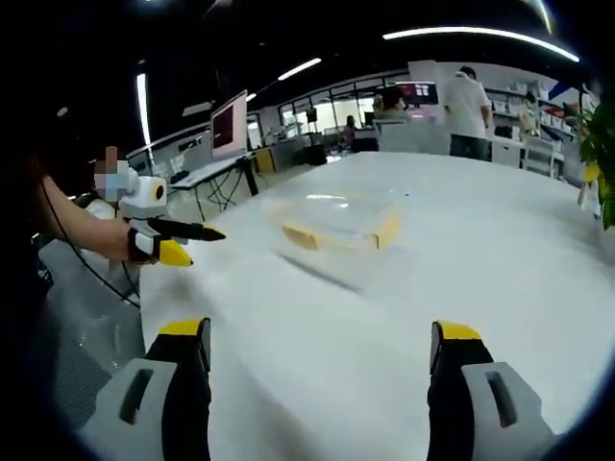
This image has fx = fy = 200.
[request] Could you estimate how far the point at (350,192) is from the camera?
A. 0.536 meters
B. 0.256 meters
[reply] A
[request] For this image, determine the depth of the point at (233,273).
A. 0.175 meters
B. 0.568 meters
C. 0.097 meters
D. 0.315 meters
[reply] D
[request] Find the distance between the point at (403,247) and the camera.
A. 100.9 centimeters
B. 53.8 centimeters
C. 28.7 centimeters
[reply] C
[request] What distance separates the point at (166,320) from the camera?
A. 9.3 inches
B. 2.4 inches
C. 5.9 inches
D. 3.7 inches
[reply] A
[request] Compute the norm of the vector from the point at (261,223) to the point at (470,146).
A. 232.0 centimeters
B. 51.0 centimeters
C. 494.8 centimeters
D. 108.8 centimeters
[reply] A
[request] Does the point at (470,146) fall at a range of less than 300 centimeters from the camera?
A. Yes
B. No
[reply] A
